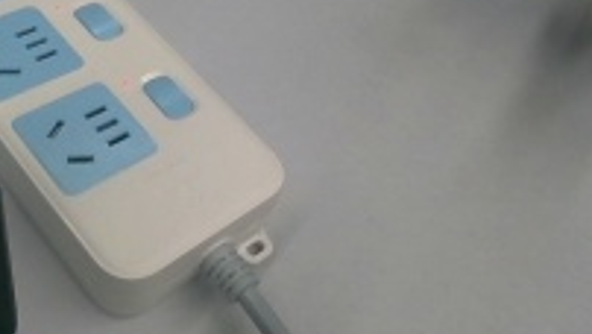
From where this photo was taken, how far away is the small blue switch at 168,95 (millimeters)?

217 millimetres.

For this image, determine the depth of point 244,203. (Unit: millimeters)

200 millimetres.

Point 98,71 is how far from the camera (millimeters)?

215 millimetres.

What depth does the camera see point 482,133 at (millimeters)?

294 millimetres.

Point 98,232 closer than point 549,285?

Yes.

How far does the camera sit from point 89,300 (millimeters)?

197 millimetres.

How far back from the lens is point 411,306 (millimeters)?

229 millimetres.

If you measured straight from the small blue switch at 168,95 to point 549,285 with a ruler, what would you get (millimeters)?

163 millimetres.

